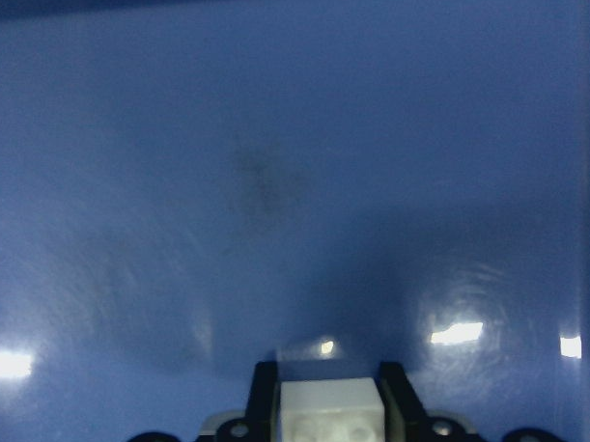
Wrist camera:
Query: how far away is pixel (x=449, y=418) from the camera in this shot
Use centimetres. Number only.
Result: 11.4
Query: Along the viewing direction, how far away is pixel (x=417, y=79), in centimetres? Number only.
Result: 14.6
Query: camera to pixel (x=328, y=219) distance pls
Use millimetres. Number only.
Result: 151
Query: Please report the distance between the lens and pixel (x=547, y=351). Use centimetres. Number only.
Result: 15.6
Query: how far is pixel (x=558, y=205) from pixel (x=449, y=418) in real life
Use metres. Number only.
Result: 0.083
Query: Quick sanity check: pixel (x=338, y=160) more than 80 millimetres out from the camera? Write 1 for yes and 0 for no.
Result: 1
